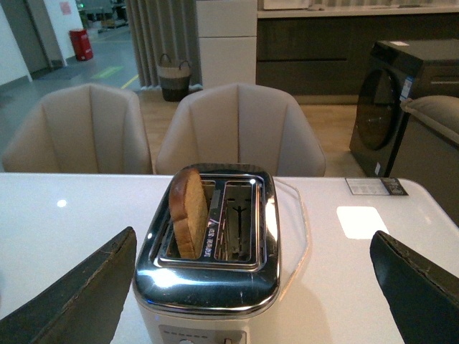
I need the offset from my fingertips to the toaster at <209, 283> along my own left/right, up/down and forward/back axes. Tell me briefly. Should be 1.1 in left, 6.1 in down and 4.2 in forward.
Relative to where the hand is now, is the bread at <188, 211> left or right? Tell me briefly. Pretty sure it's left.
Moving forward 20 in along where it's aimed, does the hand stay short of the bread at <188, 211>? No
